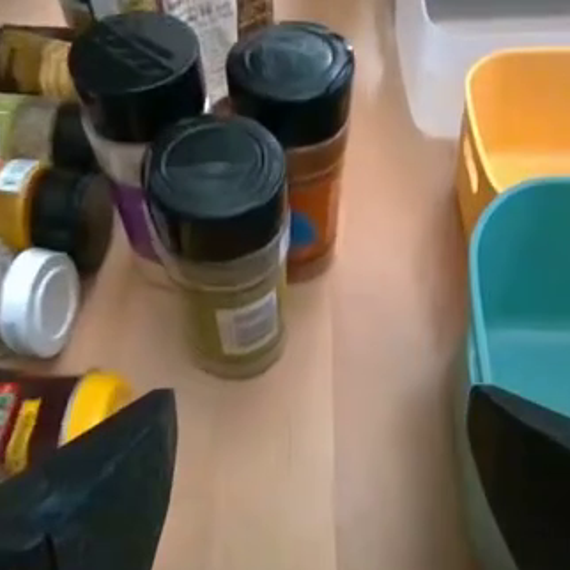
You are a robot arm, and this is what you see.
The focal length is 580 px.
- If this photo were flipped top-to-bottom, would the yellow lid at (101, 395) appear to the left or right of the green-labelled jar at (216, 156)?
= left
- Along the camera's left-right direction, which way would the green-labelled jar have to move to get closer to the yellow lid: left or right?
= left
